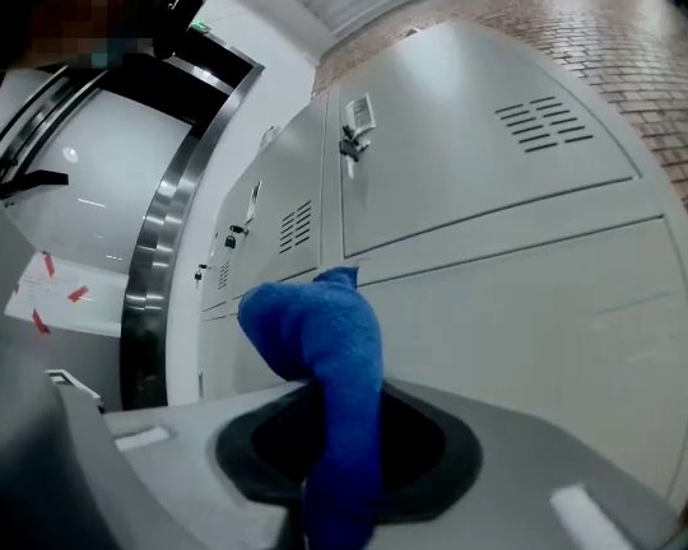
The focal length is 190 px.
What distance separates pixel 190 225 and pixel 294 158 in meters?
0.560

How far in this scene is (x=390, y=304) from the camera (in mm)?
144

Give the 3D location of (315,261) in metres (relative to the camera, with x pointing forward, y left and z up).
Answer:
(0.212, 0.032, 0.015)

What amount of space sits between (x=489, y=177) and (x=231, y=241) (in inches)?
16.06

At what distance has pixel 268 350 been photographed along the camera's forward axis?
104 mm

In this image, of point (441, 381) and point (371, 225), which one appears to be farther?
point (371, 225)

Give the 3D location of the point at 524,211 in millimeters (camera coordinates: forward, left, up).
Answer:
(94, -117, 43)

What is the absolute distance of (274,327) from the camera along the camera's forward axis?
0.100 m

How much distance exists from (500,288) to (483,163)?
9.8cm

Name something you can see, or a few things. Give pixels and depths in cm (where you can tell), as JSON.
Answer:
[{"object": "cloth", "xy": [331, 380], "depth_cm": 8.2}, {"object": "door", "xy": [530, 329]}]

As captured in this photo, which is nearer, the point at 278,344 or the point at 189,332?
the point at 278,344

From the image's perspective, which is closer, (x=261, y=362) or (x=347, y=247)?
(x=347, y=247)

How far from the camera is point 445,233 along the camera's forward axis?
12.8cm

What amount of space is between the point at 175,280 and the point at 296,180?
58.4 centimetres

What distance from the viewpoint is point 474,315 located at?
104 mm

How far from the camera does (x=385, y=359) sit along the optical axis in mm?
135

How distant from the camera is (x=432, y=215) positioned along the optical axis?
0.451ft

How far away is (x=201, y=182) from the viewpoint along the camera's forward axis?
650 millimetres
